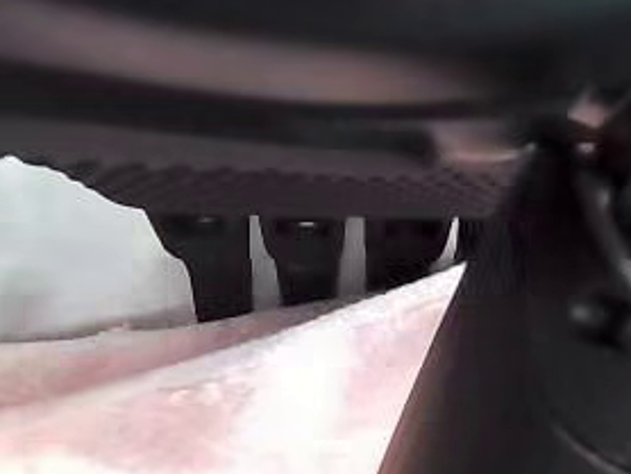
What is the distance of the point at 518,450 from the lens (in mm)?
53

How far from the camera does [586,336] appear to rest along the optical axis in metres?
0.049

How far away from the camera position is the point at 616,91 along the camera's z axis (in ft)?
0.165

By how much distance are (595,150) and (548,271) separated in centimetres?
1.0

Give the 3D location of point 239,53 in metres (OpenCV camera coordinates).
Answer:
(-0.005, -0.013, 0.053)

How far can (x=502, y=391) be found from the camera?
54 mm

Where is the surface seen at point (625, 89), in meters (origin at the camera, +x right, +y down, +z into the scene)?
(0.023, -0.011, 0.050)

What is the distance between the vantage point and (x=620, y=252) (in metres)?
0.049

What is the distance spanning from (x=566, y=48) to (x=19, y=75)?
0.041 metres

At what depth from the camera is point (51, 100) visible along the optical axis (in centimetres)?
6.0

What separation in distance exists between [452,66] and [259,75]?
0.56 inches

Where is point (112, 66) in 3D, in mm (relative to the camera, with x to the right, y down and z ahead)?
(-15, -12, 56)

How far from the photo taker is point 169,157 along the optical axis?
6.7 cm

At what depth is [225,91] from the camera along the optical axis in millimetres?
56

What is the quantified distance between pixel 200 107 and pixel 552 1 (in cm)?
2.8

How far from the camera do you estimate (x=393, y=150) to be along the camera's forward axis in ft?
0.202
